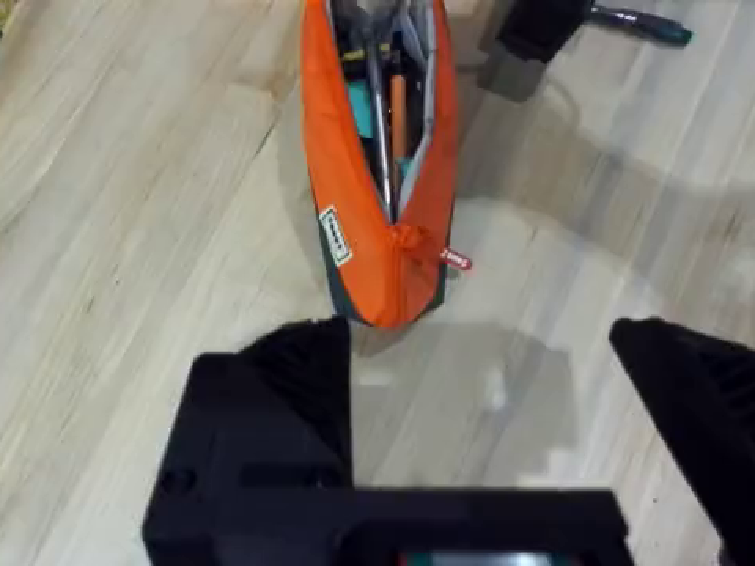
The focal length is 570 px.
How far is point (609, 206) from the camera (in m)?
0.418
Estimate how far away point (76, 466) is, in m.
0.396
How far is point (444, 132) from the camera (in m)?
0.354
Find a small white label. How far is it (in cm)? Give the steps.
Position in the image: (342, 252)
Opposite edges: (325, 209), (344, 261)
Span in pixels = sqrt((344 - 325)^2 + (261 - 209)^2) = 55 px
Real span: about 3.5 cm
Distance = focal length * real span / span in pixels = 570 * 3.5 / 55 = 36.3 cm
